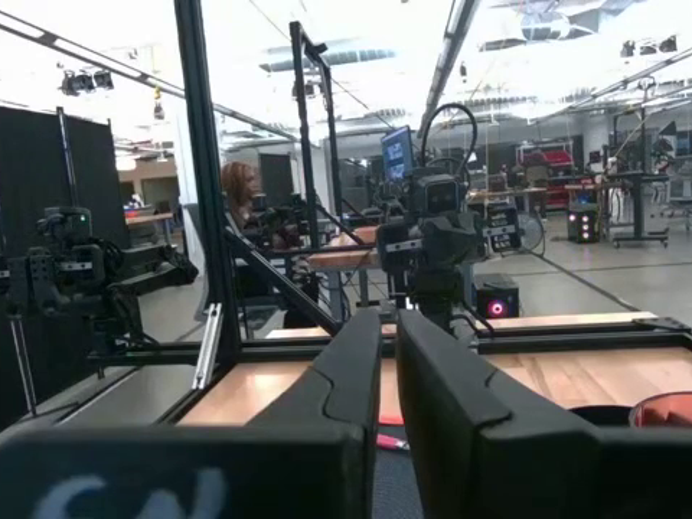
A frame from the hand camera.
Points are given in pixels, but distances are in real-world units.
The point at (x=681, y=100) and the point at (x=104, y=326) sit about 483.7 centimeters from each other.
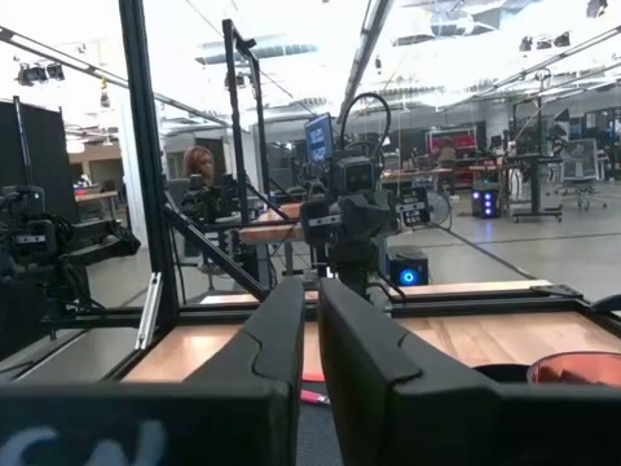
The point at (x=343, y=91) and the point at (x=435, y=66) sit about 92.6 centimeters from each other.
